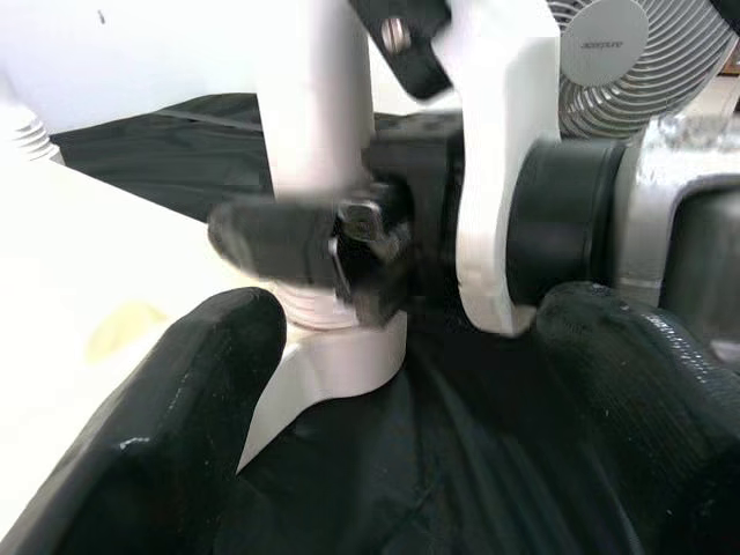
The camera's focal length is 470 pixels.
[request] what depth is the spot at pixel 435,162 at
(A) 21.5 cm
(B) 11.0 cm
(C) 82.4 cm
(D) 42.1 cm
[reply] (B)
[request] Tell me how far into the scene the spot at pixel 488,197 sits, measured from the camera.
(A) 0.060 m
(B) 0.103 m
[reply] (B)
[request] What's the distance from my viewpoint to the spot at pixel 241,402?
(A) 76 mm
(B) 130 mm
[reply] (A)
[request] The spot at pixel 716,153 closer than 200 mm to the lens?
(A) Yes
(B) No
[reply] (A)
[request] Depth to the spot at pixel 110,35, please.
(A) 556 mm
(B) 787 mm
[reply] (A)
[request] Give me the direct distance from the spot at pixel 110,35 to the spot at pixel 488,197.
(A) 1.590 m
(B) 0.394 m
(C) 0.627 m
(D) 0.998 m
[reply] (C)
